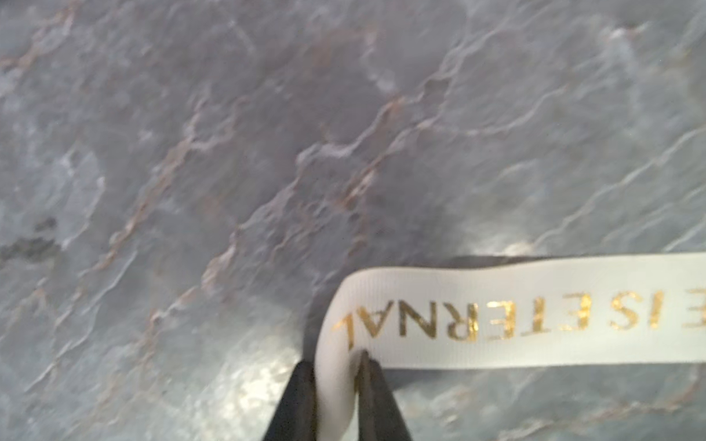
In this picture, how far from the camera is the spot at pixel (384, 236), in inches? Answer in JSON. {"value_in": 3.5}
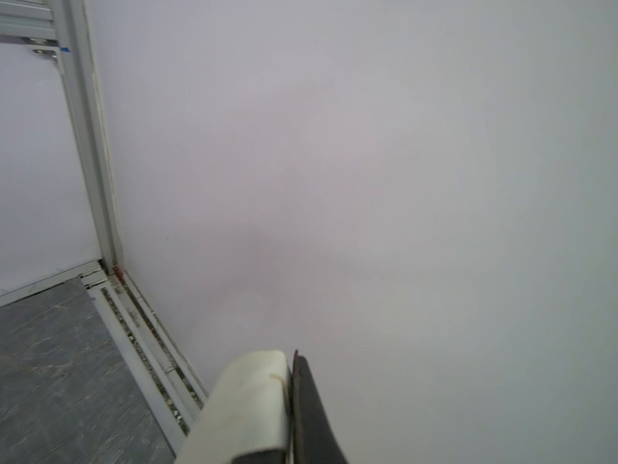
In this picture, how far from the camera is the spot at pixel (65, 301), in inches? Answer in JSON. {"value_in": 16.9}
